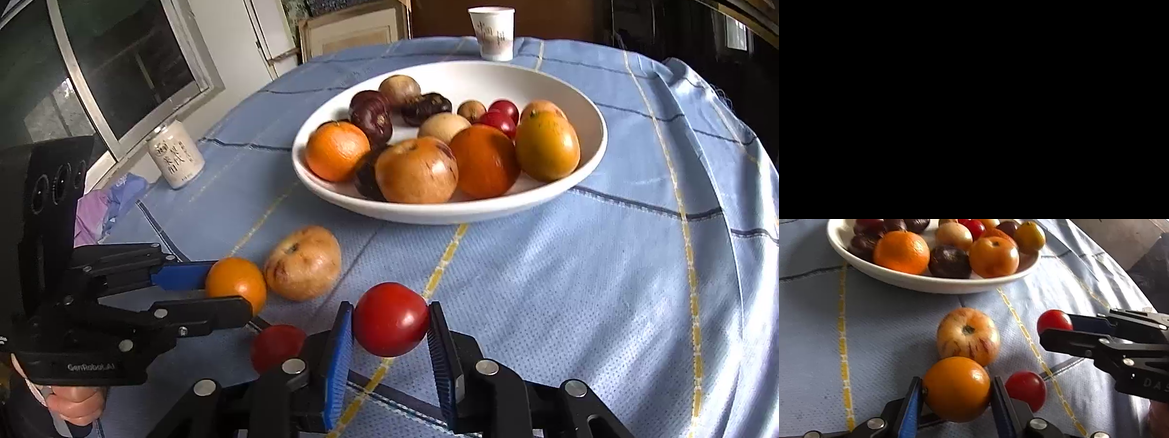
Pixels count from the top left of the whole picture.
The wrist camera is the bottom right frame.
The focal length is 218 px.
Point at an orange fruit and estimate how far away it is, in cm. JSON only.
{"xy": [957, 389], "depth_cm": 10.4}
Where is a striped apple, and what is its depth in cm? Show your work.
Location: (968, 335)
Endpoints: (937, 329), (1000, 342)
Size in pixels = √((1000 − 937)² + (342 − 329)²) = 64 px
Physical size ≈ 4.4 cm
Distance = focal length × physical size ÷ size in pixels = 218 × 4.4 ÷ 64 = 15.0 cm
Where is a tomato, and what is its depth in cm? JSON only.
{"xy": [1053, 320], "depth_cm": 15.6}
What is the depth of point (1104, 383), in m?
0.18
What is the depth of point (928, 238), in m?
0.26
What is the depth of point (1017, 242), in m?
0.22
